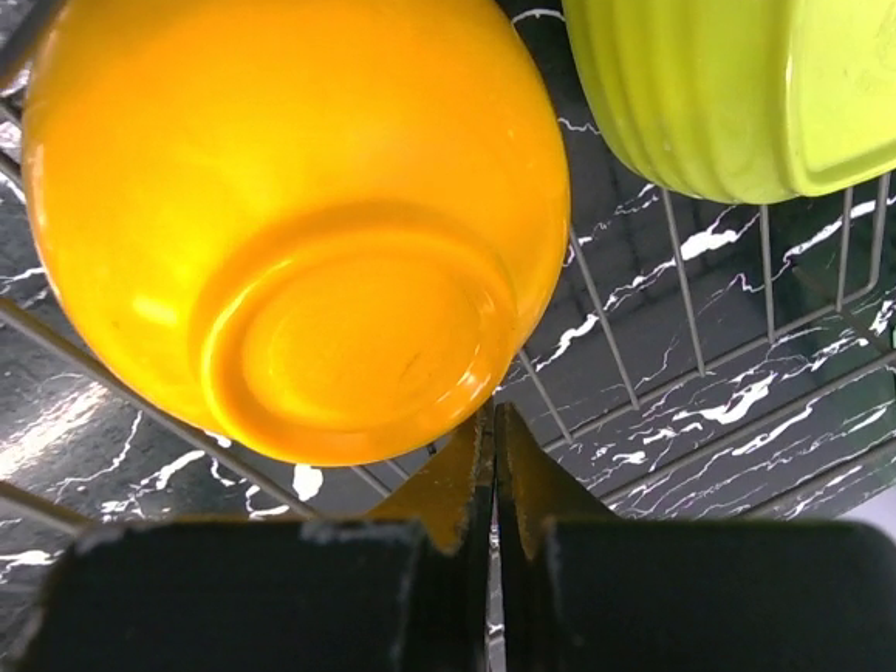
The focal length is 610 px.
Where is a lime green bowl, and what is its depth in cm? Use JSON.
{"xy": [751, 76], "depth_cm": 10.6}
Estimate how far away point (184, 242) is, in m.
0.086
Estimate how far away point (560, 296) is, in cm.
22.3
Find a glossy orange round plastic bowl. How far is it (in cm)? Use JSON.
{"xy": [297, 168], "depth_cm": 8.4}
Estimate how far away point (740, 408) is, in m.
0.322
